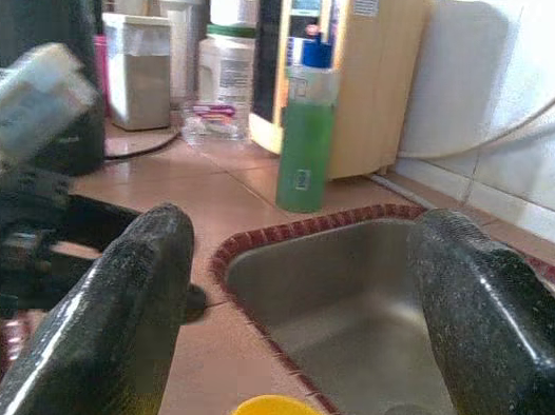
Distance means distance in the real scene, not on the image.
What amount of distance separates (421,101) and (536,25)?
0.173 metres

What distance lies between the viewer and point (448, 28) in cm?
58.8

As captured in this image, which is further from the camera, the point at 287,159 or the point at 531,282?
the point at 287,159

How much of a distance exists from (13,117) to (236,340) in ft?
0.699

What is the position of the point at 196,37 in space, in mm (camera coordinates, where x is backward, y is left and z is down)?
(-945, 181, -379)

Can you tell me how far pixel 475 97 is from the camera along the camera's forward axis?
1.876 ft

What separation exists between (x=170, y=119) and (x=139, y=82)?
0.303 ft

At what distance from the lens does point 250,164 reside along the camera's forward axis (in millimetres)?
670

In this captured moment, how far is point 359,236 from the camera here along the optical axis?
1.821ft

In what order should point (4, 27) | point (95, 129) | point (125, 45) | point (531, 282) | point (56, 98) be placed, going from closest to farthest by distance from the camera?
point (531, 282)
point (56, 98)
point (4, 27)
point (95, 129)
point (125, 45)

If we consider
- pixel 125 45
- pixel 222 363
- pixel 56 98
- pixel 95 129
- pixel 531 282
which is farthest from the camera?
pixel 125 45

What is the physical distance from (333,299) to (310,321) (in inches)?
1.72

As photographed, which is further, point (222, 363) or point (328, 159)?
point (328, 159)

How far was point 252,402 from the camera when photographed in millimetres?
197

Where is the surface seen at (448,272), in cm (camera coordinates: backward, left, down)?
(-8.1, -3.2, 1.2)

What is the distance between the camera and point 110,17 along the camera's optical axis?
718mm

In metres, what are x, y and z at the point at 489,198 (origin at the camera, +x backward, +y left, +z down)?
(-0.581, -0.284, -0.012)

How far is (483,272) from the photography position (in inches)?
2.78

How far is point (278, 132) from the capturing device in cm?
65.2

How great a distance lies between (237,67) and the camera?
30.08 inches

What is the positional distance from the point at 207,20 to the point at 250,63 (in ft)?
0.845

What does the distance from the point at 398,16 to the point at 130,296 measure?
574 mm

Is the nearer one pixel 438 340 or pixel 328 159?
pixel 438 340
